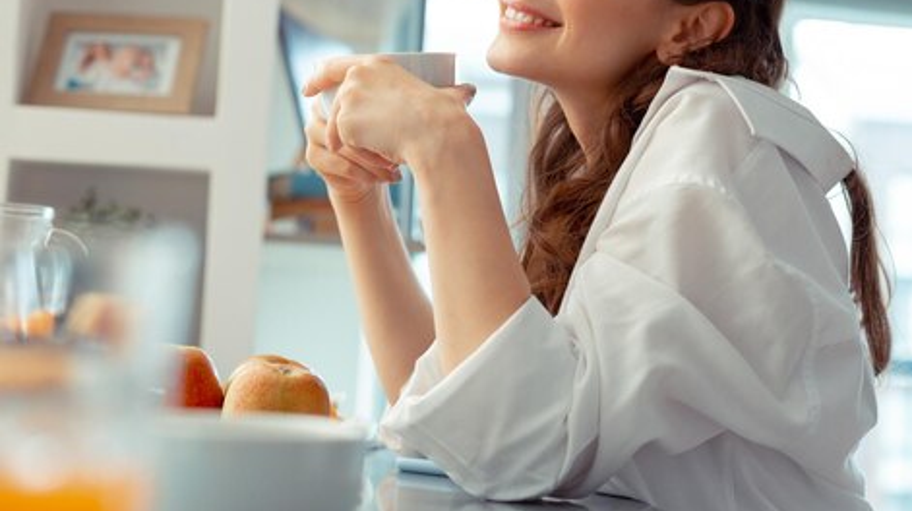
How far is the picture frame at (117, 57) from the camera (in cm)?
280.3
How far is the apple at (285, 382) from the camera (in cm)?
102.1
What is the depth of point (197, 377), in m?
1.06
